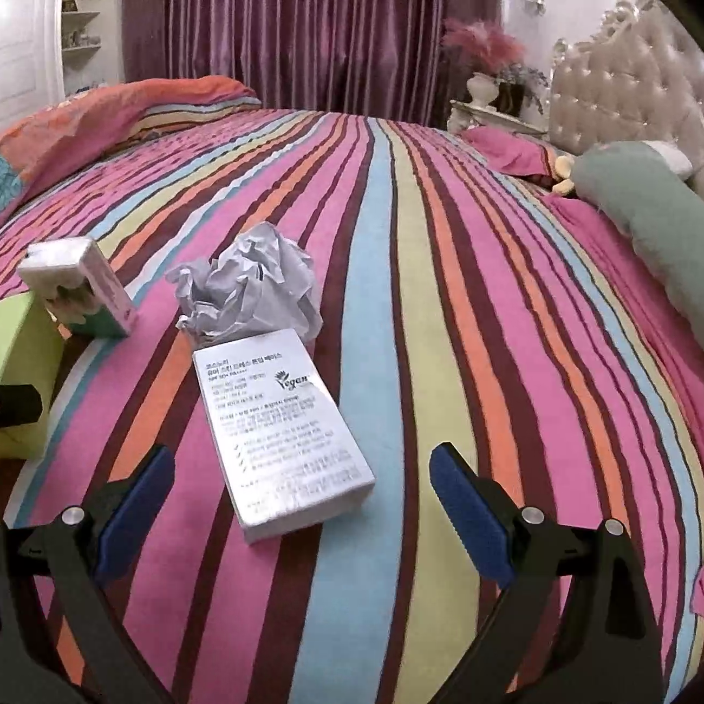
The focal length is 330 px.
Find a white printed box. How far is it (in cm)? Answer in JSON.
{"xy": [284, 434], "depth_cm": 11.4}
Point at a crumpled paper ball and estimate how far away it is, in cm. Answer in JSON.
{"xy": [252, 285], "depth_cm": 14.1}
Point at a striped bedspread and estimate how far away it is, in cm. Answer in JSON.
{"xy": [406, 271], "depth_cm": 24.3}
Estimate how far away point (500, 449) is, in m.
0.14
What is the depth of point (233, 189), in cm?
34.7
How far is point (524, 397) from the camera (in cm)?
16.5
